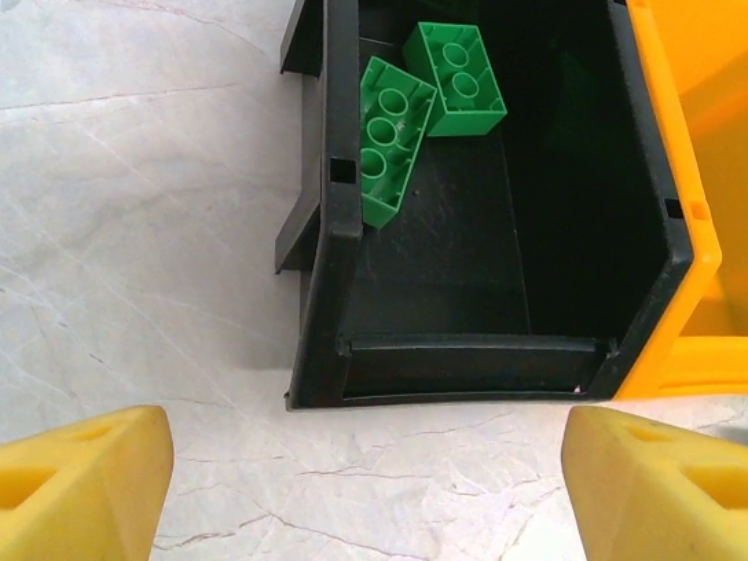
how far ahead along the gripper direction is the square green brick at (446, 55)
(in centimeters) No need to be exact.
Estimated 19 cm.
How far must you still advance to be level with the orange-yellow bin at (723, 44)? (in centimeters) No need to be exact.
21 cm forward.
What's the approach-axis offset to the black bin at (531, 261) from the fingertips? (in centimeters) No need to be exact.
Close to 14 cm.
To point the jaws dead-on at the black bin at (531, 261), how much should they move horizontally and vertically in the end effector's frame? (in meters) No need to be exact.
To center the black bin at (531, 261) on the tool axis, the gripper moves 0.07 m right and 0.04 m down.
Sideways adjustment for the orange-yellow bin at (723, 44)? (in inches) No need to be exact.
Best guess: 7 in right.
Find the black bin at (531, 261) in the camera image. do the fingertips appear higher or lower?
The fingertips are lower in the camera image.
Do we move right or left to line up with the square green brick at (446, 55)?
I'm going with right.
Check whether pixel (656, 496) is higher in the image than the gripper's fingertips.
No.
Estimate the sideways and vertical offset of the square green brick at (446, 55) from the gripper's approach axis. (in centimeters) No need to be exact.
It's 4 cm right and 4 cm up in the gripper's frame.
